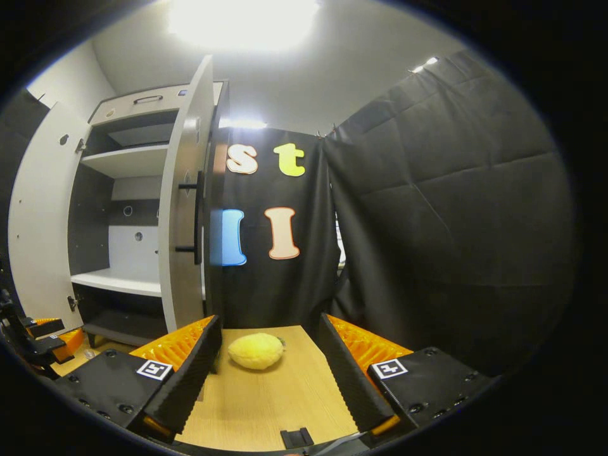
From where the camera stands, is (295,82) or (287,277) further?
(295,82)

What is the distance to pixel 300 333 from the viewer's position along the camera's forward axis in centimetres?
86.3

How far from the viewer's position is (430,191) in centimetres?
58.8

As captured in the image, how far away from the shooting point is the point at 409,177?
675mm

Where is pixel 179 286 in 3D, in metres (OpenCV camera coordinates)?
(-0.172, 0.095, 0.232)

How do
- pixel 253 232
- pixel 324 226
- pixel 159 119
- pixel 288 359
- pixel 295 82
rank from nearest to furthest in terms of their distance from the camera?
1. pixel 159 119
2. pixel 288 359
3. pixel 253 232
4. pixel 324 226
5. pixel 295 82

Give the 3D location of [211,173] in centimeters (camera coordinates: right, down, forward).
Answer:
(-22.2, -15.5, 44.1)

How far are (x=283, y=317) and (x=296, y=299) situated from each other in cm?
13.3

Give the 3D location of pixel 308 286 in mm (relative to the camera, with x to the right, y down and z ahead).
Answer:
(34, 357, 1044)

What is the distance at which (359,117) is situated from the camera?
0.94m

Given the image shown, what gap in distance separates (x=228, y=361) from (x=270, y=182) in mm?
1000

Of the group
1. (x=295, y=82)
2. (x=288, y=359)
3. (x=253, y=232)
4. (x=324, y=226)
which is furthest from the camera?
(x=295, y=82)

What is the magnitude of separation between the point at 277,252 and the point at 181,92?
3.058 feet

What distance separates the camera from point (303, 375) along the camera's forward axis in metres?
0.49

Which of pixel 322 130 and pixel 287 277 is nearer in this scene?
pixel 287 277

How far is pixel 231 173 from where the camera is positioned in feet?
3.24

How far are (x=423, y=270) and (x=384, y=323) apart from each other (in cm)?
30.5

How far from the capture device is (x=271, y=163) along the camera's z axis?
1102 millimetres

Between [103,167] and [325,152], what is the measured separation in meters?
1.25

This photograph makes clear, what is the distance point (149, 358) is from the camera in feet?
0.20

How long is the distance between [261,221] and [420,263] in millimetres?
770

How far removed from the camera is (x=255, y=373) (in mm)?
483

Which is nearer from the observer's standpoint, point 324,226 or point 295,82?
point 324,226
